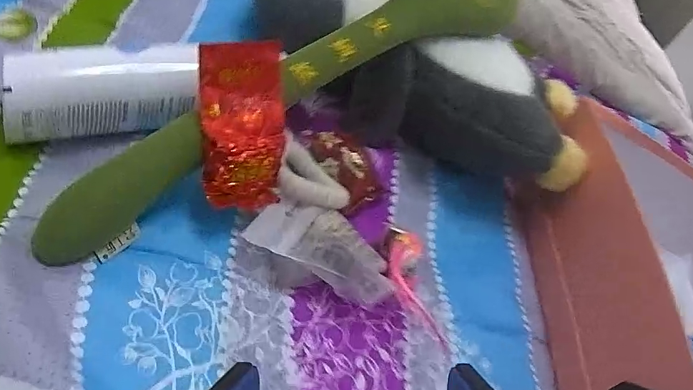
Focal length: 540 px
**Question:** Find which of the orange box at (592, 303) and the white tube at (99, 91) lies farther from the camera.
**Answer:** The orange box is farther.

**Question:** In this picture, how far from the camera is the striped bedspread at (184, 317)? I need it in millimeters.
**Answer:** 285 mm from the camera.

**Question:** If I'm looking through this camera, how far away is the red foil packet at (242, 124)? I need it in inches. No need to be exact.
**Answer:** Roughly 12 in from the viewpoint.

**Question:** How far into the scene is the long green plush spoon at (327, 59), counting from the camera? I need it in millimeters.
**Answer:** It's 345 mm away.

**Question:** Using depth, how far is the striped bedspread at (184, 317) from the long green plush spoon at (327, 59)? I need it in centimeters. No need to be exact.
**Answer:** Around 19 cm.

